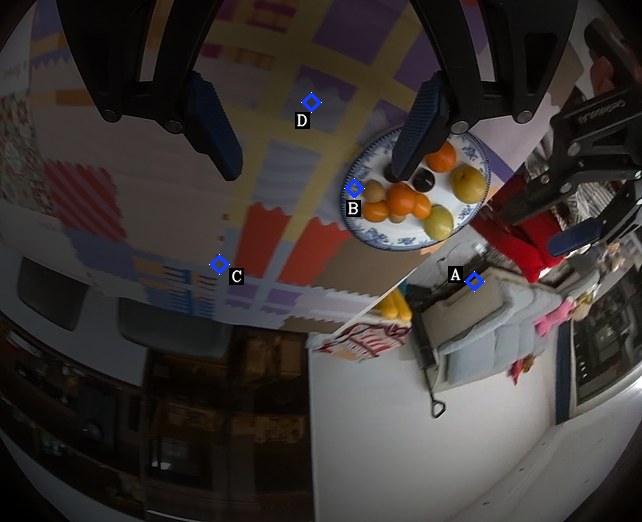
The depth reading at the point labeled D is 0.22m.
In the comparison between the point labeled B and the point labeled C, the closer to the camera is the point labeled B.
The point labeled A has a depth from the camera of 1.64m.
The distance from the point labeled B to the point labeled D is 0.12m.
